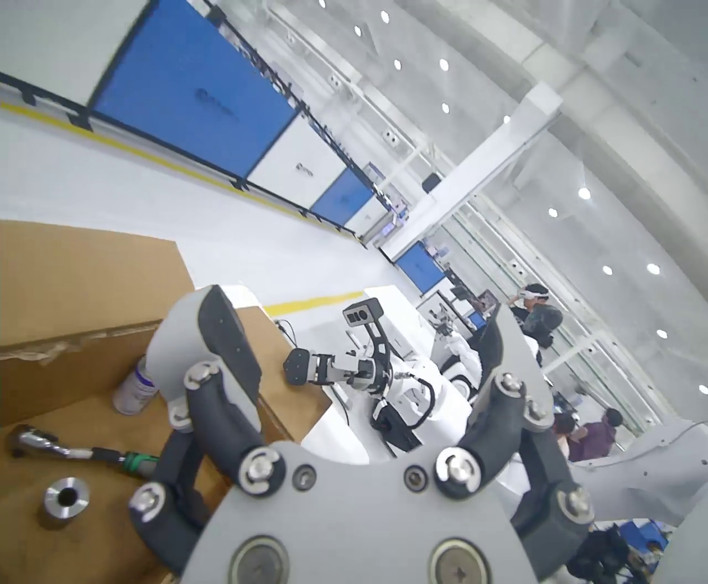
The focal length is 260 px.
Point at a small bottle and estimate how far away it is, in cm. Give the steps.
Location: (134, 394)
Opposite edges: (125, 379), (150, 398)
Size in the image = sqrt((150 - 125)^2 + (398 - 379)^2) = 31 px
Actual size ≈ 4.1 cm
Distance = focal length * actual size / size in the image = 260 * 4.1 / 31 = 34.4 cm
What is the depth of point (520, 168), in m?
6.201
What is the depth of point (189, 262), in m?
1.603
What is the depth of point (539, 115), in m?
4.316
